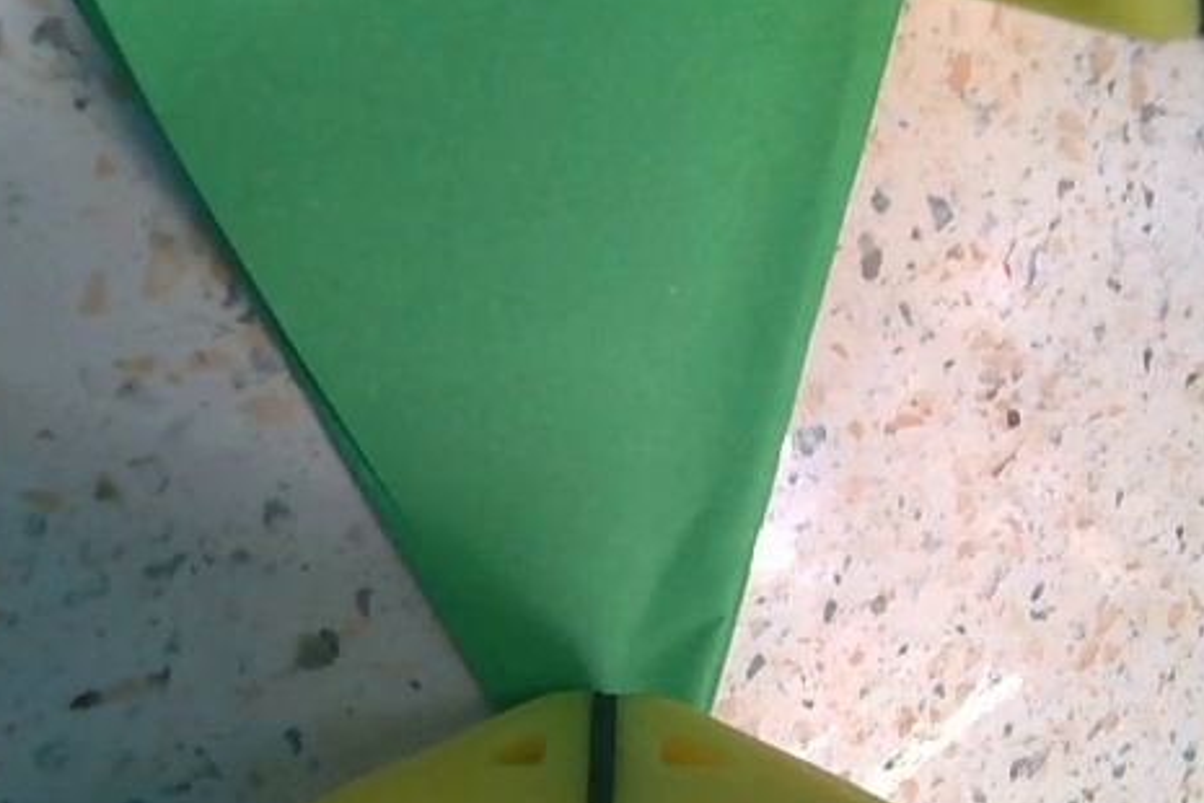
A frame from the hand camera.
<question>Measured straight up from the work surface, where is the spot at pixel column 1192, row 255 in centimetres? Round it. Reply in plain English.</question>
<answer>It's 0 cm up.</answer>
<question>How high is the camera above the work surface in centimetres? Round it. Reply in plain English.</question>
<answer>The camera is at 8 cm.</answer>
